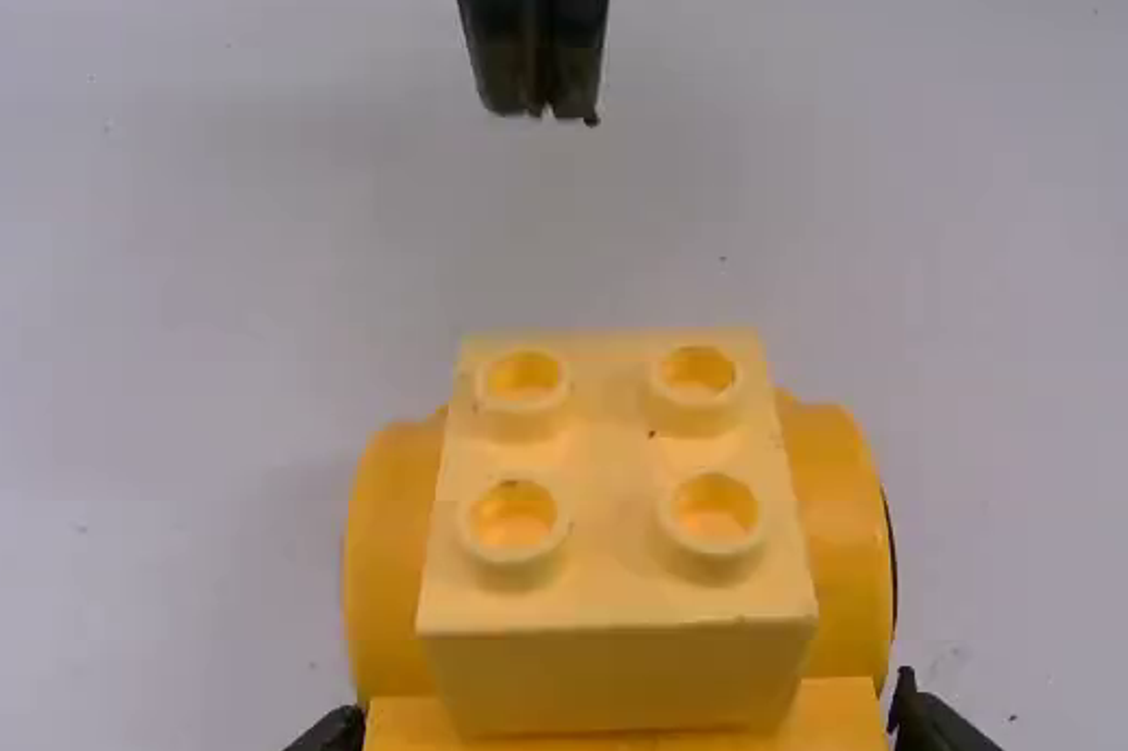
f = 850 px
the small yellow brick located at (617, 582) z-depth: 6.8 centimeters
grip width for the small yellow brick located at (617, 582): 3.1 centimeters
